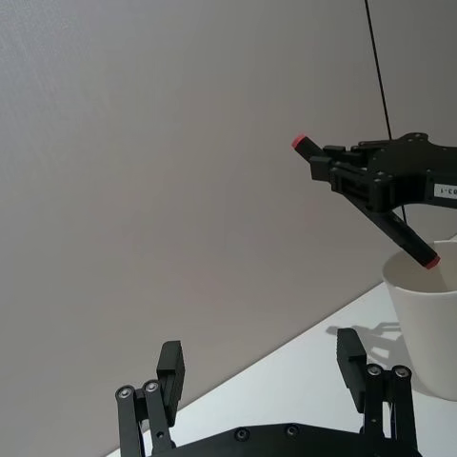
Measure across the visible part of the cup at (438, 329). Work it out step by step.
Actual span ≈ 12.6 cm
Edges: (434, 393), (445, 241)
Span in the image = √((445 − 434)² + (393 − 241)²) = 152 px
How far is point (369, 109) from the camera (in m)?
0.455
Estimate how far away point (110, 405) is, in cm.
34.6
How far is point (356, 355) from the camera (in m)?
0.159
